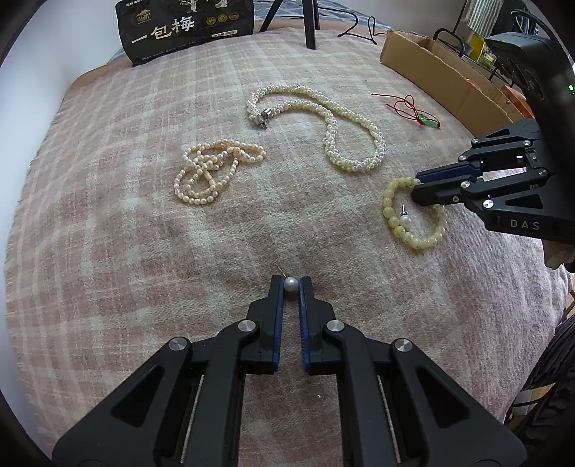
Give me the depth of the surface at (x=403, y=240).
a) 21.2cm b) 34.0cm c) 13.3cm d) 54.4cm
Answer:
c
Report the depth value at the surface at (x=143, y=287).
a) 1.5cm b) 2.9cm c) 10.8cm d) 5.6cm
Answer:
c
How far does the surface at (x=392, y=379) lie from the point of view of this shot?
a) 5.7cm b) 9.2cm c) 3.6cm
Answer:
a
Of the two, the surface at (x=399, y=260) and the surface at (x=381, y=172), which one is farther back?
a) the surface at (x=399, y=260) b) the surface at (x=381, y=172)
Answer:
b
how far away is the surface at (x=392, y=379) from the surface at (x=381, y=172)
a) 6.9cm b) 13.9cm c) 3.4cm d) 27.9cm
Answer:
b
